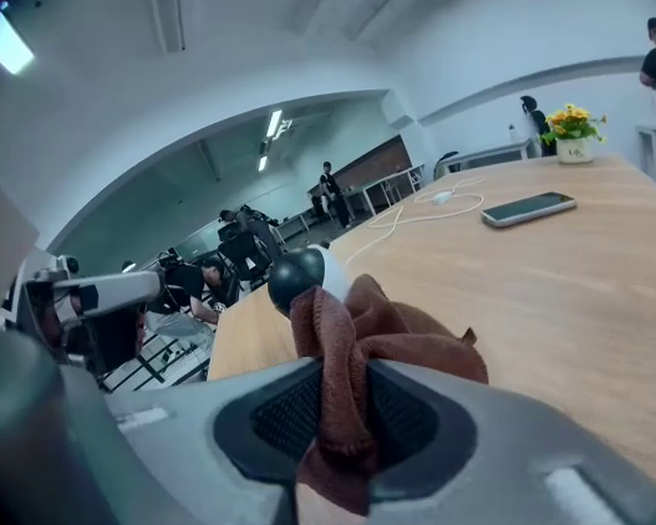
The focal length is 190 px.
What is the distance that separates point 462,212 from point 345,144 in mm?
4804

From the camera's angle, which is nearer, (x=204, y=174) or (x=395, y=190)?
(x=395, y=190)

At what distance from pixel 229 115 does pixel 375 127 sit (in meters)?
2.871

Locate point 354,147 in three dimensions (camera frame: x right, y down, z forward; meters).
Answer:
(0.578, -2.759, 4.053)

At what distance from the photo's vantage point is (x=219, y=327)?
1.328 feet

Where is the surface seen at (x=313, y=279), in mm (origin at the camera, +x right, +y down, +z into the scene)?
(-11, 12, 133)

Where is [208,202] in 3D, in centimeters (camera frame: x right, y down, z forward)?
(-364.8, -181.4, 515.4)

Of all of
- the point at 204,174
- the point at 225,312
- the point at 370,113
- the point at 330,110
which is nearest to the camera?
the point at 225,312

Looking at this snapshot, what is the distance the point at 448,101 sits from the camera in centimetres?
187.3

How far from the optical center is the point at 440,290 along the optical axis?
0.187 metres

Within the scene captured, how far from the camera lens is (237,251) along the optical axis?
8.197ft

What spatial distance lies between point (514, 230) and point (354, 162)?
4.811 meters

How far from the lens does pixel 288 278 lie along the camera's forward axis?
13.7cm

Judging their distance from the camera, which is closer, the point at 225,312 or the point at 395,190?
the point at 225,312

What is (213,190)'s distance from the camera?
515.2 cm

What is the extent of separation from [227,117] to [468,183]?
2.243 meters

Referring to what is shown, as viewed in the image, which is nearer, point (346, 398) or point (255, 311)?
point (346, 398)

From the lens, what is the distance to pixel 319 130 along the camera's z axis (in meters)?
4.682

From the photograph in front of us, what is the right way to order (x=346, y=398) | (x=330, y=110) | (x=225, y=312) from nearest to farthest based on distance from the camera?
1. (x=346, y=398)
2. (x=225, y=312)
3. (x=330, y=110)

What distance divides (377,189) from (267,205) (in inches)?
131.69

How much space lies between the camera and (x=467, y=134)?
6.610 ft

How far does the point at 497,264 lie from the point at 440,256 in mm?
82

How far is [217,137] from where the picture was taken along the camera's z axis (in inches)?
137.11
